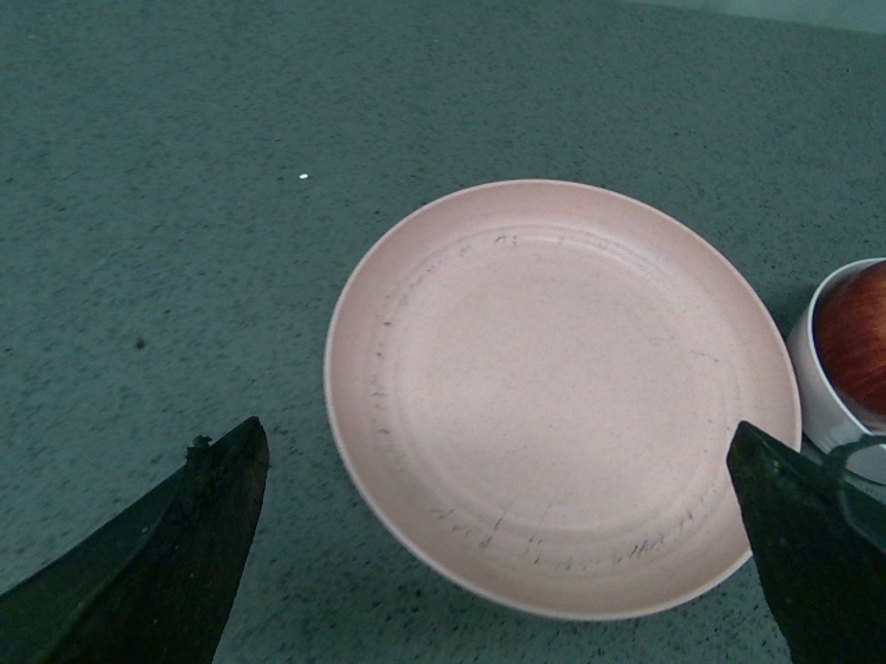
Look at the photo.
The bowl at (832, 428) sideways from the fingers: how far?
17.5 cm to the right.
How far forward must the end effector still travel before its fingertips draw even with the bowl at (832, 428)?
Around 12.4 cm.
Is the target, the apple, left or right of where the fingers are?
Right.
